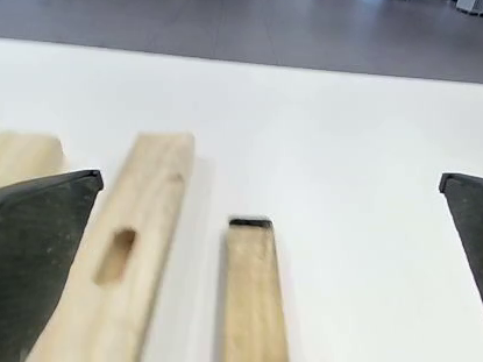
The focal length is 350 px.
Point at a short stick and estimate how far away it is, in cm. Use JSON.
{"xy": [251, 325], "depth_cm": 13.3}
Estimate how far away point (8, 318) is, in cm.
6.3
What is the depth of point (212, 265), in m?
0.167
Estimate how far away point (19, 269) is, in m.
0.066
